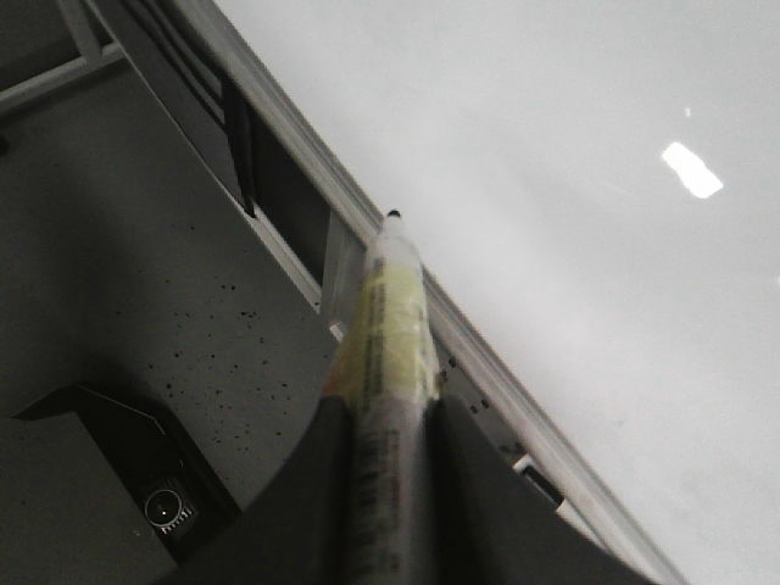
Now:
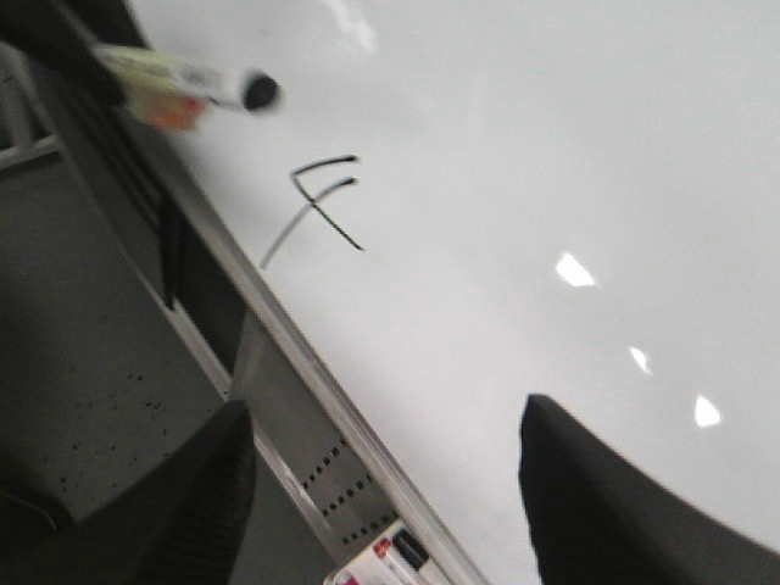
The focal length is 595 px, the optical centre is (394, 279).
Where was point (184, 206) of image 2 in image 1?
[243, 82]
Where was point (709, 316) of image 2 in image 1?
out of view
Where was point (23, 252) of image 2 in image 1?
[107, 165]
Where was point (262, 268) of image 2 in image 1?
[345, 156]
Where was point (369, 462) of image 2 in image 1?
[495, 397]
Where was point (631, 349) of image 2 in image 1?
out of view
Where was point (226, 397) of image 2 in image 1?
[317, 309]
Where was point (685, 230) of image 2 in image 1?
out of view
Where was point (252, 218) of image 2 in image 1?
[328, 90]
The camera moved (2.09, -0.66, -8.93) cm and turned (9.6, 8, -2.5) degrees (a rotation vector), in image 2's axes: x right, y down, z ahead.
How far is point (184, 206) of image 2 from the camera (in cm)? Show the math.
In image 1: (243, 82)
Lens distortion: small
Corrected for the turn = (243, 82) rotated by (-9.6, -8, 2.5) degrees = (166, 174)
Disparity in y = 174 - 206 = -32 px
Pixels from centre = 174 - 279 = -105 px
Depth = (focal length * move down - pixels from centre * move ahead) / disparity = (595 * (-0.66) - (-105) * (-8.93)) / (-32) = (-392.7 - 937.65) / (-32) = -1330.35 / (-32) = 41.6 cm
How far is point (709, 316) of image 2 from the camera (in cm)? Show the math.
In image 1: out of view, so can't triangulate
Depth: about 29.8 cm
